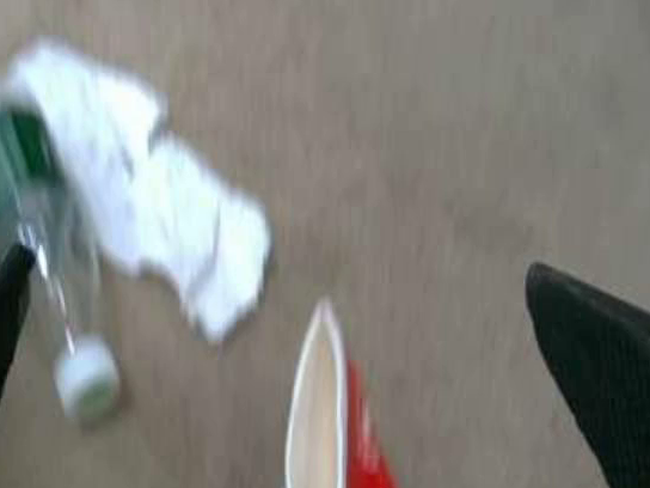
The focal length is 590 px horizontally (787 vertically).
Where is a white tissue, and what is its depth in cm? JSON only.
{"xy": [166, 217], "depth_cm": 35.1}
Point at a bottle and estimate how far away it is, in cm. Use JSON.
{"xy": [28, 205], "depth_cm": 32.4}
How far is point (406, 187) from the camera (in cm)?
38.2
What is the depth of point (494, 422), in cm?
30.5
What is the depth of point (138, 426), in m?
0.297
